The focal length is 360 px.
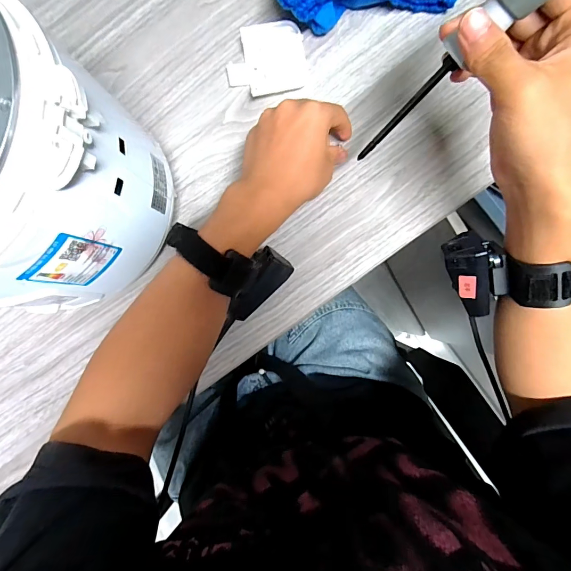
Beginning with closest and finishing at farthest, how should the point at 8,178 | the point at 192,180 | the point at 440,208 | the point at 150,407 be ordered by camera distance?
the point at 8,178 < the point at 150,407 < the point at 440,208 < the point at 192,180

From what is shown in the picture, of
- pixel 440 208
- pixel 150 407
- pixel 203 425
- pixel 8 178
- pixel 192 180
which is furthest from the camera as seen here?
pixel 203 425

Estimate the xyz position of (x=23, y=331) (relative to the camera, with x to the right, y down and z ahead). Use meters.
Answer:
(-0.285, 0.050, 0.388)

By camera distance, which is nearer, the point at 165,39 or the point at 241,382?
the point at 165,39

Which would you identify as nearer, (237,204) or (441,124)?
(237,204)

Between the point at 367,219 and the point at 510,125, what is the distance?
15.3 centimetres

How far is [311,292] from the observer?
0.351 metres

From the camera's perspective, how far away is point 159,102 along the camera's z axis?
38.8 centimetres

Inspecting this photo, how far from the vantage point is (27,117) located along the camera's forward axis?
187 mm

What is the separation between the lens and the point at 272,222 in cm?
27.6

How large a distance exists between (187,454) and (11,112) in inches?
18.56

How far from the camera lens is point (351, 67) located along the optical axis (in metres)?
0.363

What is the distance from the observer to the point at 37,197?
20.2 cm

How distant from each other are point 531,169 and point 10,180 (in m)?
0.296

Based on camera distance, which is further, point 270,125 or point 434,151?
point 434,151

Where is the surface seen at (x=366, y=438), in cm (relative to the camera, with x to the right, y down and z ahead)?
(8.0, 15.2, 35.5)

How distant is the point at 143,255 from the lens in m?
0.325

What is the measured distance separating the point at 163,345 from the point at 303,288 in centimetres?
14.6

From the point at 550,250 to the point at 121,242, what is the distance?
0.313 metres

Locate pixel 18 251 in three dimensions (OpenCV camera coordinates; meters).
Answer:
(-0.159, -0.020, 0.213)

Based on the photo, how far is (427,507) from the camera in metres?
0.233

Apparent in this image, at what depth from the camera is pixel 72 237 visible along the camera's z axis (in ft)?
0.782

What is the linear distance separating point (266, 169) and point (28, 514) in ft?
0.896
